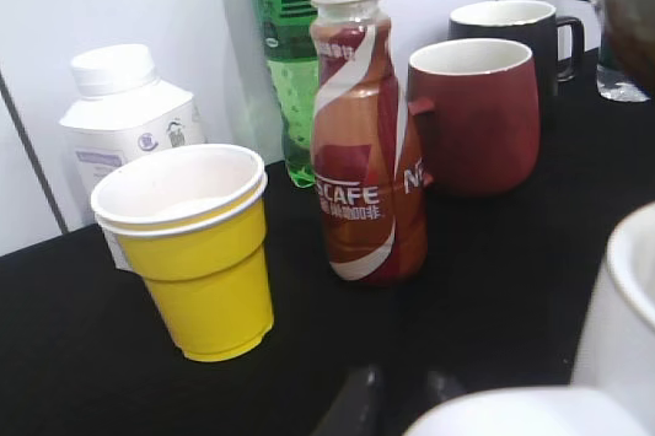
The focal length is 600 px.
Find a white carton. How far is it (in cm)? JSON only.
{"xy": [123, 113], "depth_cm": 29.7}
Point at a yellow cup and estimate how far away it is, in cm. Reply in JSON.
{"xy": [198, 253], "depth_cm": 24.1}
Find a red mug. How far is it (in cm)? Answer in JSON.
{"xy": [476, 113], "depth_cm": 35.3}
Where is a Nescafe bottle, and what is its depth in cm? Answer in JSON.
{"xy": [363, 151], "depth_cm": 27.6}
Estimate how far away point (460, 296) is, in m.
0.296
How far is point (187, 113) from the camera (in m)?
0.318
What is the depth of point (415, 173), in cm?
29.2
